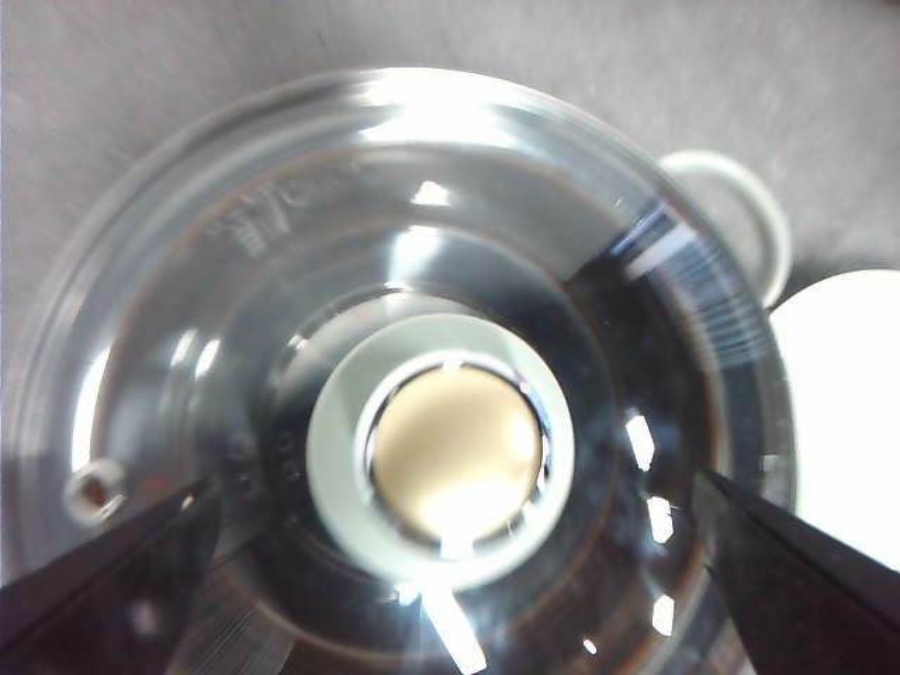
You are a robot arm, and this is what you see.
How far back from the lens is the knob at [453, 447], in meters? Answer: It's about 0.145 m away.
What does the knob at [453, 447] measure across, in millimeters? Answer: I'd estimate 39 mm.
